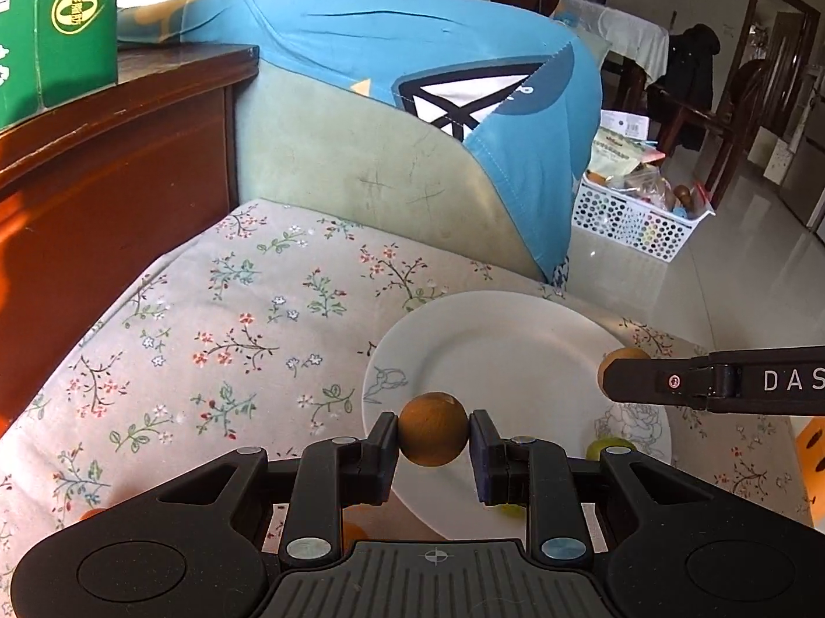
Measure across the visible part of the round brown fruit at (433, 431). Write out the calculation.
Physical span ≈ 2.4 cm
Endpoints: (430, 392), (437, 466)
Span in pixels = √((437 − 430)² + (466 − 392)²) = 74 px
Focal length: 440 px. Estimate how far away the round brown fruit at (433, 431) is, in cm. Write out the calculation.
Distance from the camera = focal length × physical span ÷ span in pixels = 440 × 2.4 ÷ 74 = 14.3 cm
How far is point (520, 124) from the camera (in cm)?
29.6
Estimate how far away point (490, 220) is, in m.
0.351
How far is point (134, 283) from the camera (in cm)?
29.2
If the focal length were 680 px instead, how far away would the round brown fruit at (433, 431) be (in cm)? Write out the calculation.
Distance from the camera = focal length × physical span ÷ span in pixels = 680 × 2.4 ÷ 74 = 22.1 cm
